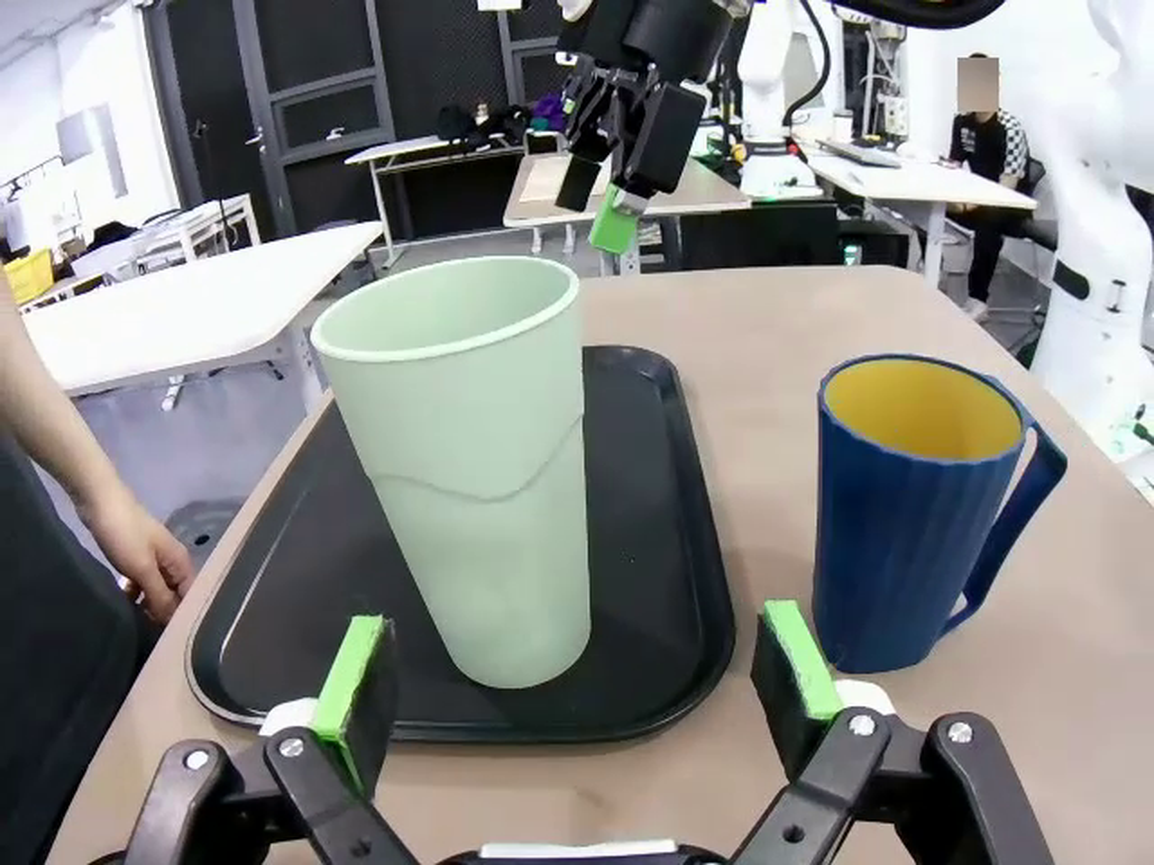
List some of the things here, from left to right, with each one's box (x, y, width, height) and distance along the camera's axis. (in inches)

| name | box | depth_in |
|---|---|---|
| yellow bag | [4, 249, 50, 56] | 84.2 |
| white table | [20, 276, 83, 38] | 86.0 |
| white table | [23, 223, 357, 188] | 32.3 |
| white table | [72, 195, 189, 84] | 115.6 |
| black tray | [188, 346, 546, 398] | 13.7 |
| light green cup | [312, 258, 278, 430] | 6.8 |
| white table | [344, 135, 179, 134] | 157.7 |
| white table | [503, 155, 249, 121] | 65.4 |
| white table | [808, 148, 229, 140] | 59.0 |
| blue mug | [813, 355, 254, 319] | 7.0 |

